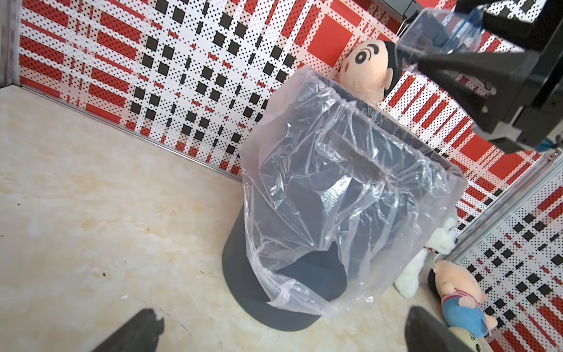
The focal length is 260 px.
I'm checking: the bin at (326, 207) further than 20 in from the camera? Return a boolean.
False
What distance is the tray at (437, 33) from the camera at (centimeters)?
Around 21.9 cm
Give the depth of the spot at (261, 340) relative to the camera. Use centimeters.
Around 34.1 cm
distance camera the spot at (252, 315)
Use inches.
Around 14.1 in
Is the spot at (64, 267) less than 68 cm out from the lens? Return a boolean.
True
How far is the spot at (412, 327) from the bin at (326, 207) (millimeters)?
Around 154 mm
